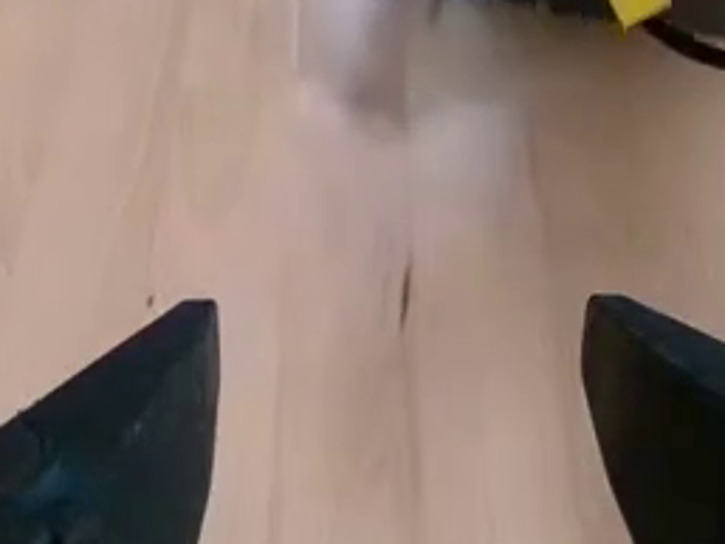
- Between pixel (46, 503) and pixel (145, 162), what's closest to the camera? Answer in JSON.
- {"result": "pixel (46, 503)"}
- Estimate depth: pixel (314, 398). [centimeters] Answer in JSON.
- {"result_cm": 30.7}
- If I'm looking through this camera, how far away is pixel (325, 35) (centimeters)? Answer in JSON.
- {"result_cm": 39.7}
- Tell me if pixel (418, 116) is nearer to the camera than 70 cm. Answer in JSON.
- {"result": true}
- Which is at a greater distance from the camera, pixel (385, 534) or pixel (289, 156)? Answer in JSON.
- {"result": "pixel (289, 156)"}
